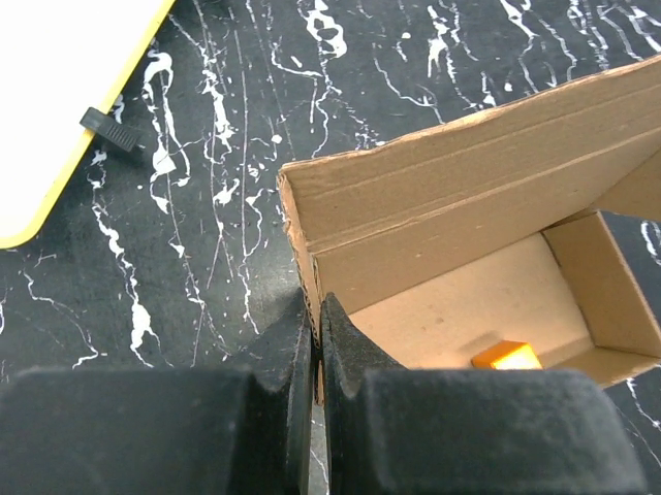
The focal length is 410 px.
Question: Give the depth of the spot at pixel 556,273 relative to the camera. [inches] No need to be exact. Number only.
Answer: 11

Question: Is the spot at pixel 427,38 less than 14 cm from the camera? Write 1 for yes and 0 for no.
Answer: 0

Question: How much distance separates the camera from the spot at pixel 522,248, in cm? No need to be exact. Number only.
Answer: 29

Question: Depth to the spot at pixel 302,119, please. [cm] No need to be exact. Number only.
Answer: 29

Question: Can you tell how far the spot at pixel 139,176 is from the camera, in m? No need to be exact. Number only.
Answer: 0.27

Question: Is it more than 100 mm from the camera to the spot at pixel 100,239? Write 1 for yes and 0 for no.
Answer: 1

